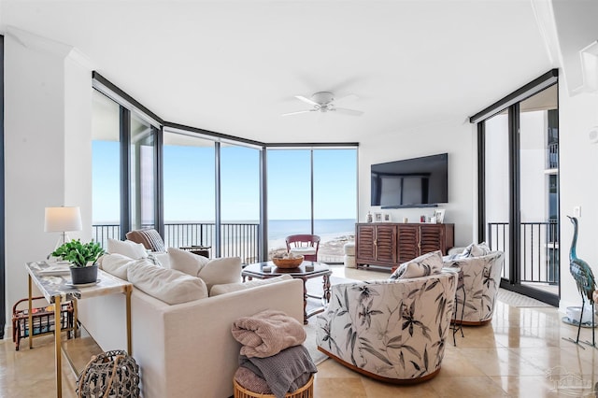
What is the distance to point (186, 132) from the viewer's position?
6125 mm

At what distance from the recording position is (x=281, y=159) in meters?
9.05

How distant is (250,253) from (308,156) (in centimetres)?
257

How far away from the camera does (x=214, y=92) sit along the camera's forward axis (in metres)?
4.32

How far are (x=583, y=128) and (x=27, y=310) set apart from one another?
5589 millimetres

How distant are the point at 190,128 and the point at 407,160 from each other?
4109 millimetres

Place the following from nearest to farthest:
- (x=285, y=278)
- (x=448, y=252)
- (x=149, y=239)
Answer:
1. (x=285, y=278)
2. (x=149, y=239)
3. (x=448, y=252)

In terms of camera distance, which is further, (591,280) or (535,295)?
(535,295)

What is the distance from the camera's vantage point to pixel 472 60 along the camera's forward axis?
11.2 feet

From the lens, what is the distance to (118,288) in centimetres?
194

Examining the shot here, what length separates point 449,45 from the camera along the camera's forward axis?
308cm

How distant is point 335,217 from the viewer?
9.35 meters

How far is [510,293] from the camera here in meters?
4.50

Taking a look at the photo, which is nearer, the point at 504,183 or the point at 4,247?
the point at 4,247

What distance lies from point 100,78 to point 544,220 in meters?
5.63

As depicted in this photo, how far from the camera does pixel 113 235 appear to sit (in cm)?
513

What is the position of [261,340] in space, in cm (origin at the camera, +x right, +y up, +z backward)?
(-20, -75, -178)

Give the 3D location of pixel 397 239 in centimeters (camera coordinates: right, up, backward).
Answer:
(179, -74, -612)

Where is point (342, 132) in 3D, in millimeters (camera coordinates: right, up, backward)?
(840, 1292, -6512)

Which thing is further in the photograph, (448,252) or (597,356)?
(448,252)

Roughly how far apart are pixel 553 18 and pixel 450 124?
12.2 feet

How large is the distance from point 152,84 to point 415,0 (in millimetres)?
3069

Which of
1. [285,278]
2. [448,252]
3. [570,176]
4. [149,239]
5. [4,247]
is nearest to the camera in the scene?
[285,278]
